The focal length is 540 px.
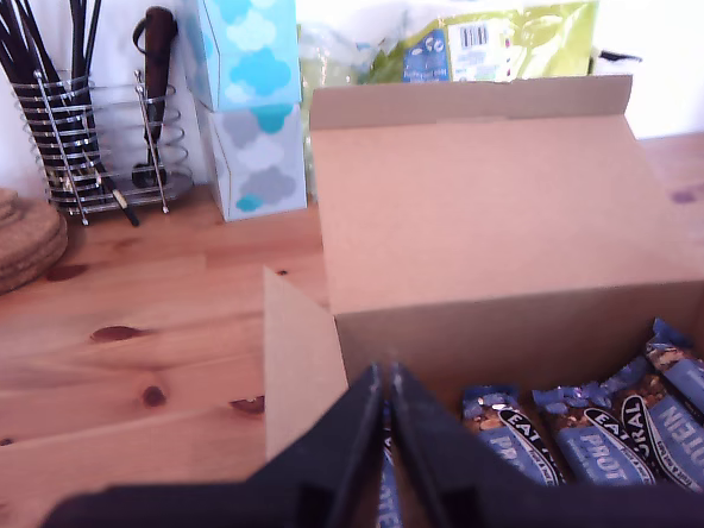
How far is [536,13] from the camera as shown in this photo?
587mm

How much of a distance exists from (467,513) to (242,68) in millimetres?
542

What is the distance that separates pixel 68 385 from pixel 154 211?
285 mm

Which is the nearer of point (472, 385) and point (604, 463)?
point (604, 463)

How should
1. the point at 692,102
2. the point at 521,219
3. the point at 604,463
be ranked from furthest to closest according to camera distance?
the point at 692,102
the point at 521,219
the point at 604,463

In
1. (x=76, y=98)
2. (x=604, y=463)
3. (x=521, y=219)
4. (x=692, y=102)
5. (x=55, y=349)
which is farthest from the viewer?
(x=692, y=102)

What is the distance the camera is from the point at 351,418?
0.10 metres

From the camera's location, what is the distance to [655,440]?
0.27 meters

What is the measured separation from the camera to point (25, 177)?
606mm

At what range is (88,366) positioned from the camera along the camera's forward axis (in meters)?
0.39

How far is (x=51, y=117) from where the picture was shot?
54.4cm

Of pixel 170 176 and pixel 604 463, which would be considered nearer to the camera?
pixel 604 463

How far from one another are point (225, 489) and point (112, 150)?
2.088 ft

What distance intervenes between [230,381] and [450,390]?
14.8 cm

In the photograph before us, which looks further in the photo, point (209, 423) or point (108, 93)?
point (108, 93)

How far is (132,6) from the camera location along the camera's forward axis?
558 millimetres

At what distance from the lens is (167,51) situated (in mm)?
573

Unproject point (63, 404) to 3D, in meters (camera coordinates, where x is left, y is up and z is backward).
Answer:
(0.186, -0.091, -0.356)

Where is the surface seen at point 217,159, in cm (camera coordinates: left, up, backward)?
(14.2, 11.0, -57.3)

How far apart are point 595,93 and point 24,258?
1.606 ft

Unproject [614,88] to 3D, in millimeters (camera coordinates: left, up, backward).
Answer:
(-186, 124, -378)

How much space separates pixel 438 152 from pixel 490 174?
3.5 cm

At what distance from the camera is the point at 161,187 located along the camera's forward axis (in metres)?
0.62
